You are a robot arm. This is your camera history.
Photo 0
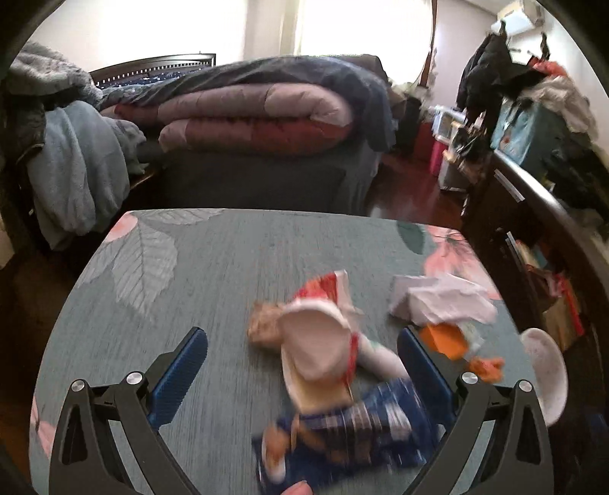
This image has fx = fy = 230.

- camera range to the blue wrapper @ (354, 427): 11.1 centimeters
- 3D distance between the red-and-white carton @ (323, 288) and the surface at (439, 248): 24.1 centimeters
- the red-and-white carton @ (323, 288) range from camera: 15.2 centimeters
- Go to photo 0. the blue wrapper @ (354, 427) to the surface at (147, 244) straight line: 29.7 centimeters
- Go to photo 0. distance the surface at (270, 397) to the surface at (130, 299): 17.4 centimeters
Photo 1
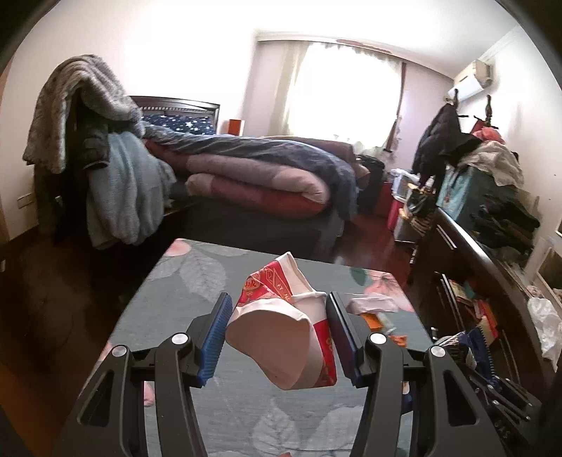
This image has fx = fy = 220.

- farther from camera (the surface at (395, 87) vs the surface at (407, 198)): the surface at (395, 87)
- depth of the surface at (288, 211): 67.9 centimeters
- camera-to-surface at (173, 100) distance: 185.3 centimeters
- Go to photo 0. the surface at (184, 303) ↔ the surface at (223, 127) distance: 46.2 centimeters
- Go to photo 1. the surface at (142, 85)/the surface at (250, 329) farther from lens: the surface at (142, 85)
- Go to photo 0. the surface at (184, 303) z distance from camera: 20.3 centimeters
